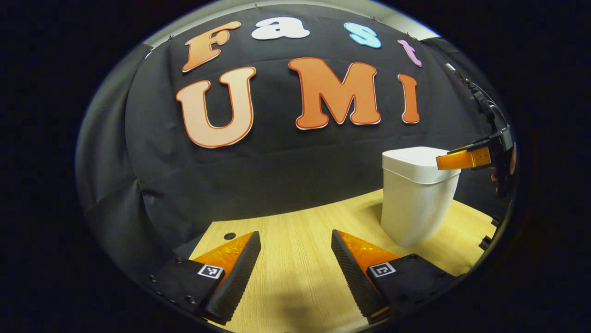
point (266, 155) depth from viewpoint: 54.8 centimeters
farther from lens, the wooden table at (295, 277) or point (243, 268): the wooden table at (295, 277)
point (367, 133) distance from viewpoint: 57.1 centimeters
